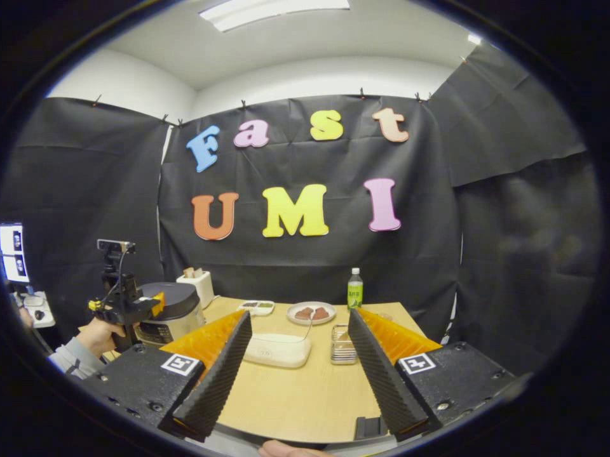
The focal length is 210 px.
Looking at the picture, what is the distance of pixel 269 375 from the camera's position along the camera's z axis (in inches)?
14.58

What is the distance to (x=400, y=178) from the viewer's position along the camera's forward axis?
969mm

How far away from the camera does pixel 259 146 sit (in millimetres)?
1124

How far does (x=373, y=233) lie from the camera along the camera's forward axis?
0.983m

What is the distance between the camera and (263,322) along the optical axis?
69.3 centimetres

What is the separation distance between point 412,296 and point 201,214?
133.1cm

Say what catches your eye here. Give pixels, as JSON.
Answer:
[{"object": "bench", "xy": [297, 393]}]

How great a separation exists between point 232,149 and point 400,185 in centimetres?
103.1

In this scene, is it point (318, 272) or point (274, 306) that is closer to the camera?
point (274, 306)

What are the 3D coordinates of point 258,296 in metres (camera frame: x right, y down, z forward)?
(-0.254, 0.425, 1.033)

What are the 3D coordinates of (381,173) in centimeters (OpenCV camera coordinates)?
(41.6, -33.8, 100.9)

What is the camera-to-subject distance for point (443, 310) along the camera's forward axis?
34.69 inches

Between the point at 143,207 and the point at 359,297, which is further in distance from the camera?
the point at 143,207

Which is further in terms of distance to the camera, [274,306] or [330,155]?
[330,155]

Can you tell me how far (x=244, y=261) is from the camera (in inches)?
41.84

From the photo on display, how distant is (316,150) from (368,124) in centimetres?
40.1

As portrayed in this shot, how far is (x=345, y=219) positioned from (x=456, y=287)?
0.788 meters

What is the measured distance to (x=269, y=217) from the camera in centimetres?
109.0
